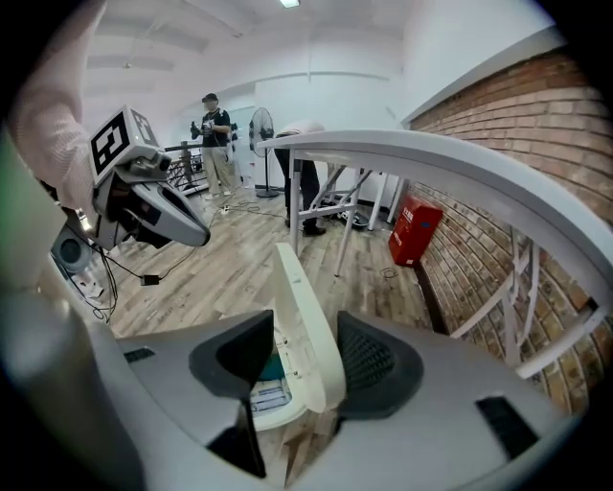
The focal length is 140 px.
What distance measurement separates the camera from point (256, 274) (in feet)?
3.03

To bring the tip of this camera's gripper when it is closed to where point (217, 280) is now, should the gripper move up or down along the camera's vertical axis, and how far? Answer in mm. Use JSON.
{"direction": "down", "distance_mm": 203}

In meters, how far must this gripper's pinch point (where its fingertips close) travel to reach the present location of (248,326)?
0.05

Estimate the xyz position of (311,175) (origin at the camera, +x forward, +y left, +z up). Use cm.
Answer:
(116.0, -3.3, 56.2)

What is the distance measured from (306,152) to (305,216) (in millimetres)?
246

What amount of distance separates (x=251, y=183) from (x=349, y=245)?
2616 millimetres

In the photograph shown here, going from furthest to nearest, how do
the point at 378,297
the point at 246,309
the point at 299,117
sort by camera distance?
the point at 299,117 > the point at 378,297 > the point at 246,309

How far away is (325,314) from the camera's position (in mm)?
722

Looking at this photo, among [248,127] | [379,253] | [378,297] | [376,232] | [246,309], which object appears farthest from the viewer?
[248,127]

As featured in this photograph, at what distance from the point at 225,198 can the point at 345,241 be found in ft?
7.55

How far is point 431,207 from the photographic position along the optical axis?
0.81 metres

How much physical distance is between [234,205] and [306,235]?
1.31 meters

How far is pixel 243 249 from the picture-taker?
1.13 meters

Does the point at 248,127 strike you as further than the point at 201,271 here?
Yes

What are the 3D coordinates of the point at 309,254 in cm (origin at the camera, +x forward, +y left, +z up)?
(114.9, -1.6, -10.5)

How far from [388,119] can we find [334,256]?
7.376 ft

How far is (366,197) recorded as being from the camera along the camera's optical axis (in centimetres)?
234.0

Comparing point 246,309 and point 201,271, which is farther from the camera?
point 201,271

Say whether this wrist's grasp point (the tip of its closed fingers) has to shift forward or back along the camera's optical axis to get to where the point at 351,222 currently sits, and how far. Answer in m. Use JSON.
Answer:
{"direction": "forward", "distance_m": 0.641}

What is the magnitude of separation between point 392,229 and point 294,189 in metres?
1.67

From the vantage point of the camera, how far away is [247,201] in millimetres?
2114

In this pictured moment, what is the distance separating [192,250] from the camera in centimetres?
104.0

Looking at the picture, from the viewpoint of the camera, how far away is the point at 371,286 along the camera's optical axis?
2.969ft

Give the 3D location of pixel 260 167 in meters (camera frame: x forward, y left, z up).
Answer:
(2.593, 0.956, 1.486)

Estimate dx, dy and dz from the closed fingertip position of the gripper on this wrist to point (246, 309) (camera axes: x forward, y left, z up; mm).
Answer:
(599, 328, -318)

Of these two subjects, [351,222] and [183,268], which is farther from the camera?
[183,268]

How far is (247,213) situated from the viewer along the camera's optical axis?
1757mm
